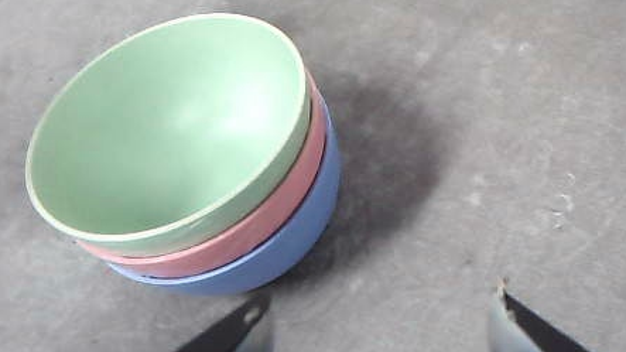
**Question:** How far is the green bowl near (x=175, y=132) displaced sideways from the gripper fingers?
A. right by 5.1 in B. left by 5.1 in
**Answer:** B.

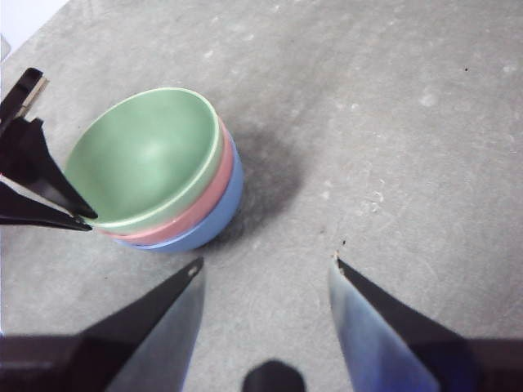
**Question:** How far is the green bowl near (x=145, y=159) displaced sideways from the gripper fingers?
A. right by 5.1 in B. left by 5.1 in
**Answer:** B.

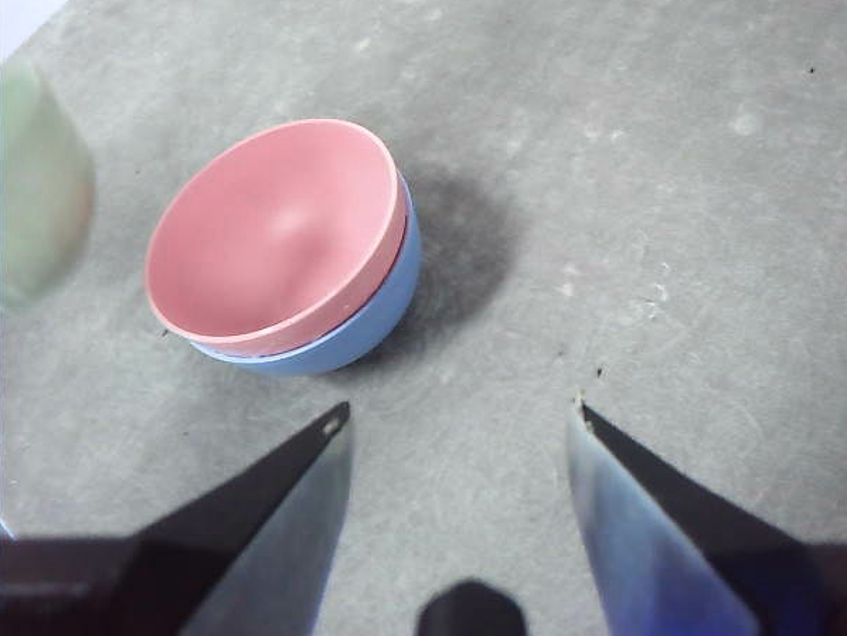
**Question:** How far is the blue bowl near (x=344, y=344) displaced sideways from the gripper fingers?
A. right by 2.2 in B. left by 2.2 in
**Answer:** B.

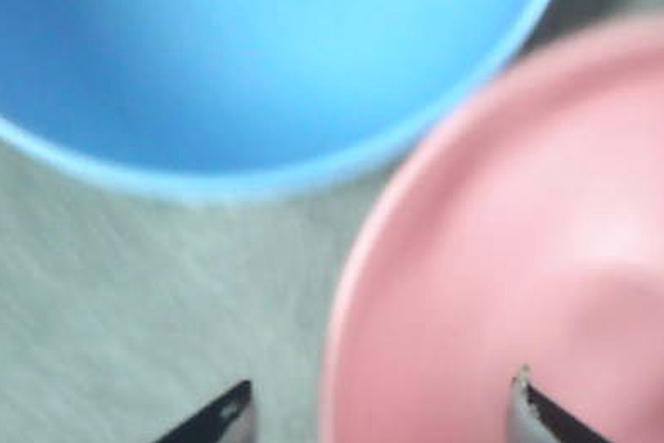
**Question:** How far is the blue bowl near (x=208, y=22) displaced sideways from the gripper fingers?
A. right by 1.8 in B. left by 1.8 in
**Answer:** B.

